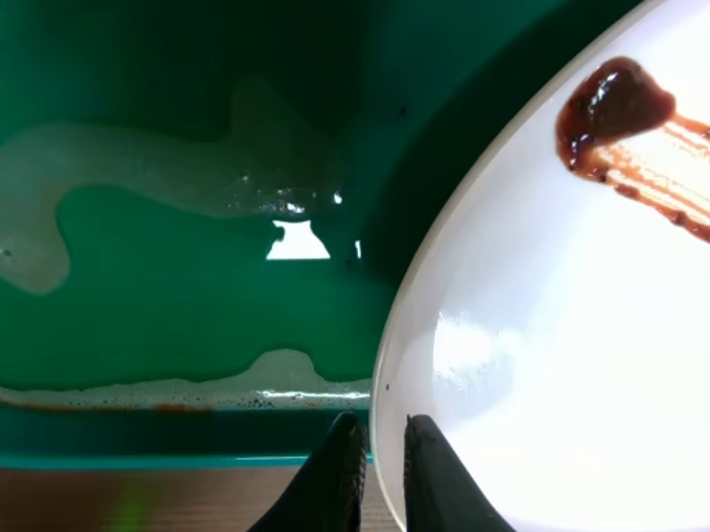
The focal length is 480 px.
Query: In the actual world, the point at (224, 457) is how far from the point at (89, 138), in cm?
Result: Measured point to point, the point at (224, 457) and the point at (89, 138) are 8.3 cm apart.
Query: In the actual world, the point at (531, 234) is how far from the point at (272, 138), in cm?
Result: Measured point to point, the point at (531, 234) and the point at (272, 138) are 5.3 cm apart.
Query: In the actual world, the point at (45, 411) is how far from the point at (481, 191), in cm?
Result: Measured point to point, the point at (45, 411) and the point at (481, 191) are 13.0 cm apart.
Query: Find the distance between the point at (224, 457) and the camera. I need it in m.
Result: The z-distance from the camera to the point at (224, 457) is 0.127 m.
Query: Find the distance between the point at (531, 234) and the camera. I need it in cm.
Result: The camera is separated from the point at (531, 234) by 9.1 cm.
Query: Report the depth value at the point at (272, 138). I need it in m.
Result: From where the picture was taken, the point at (272, 138) is about 0.094 m away.
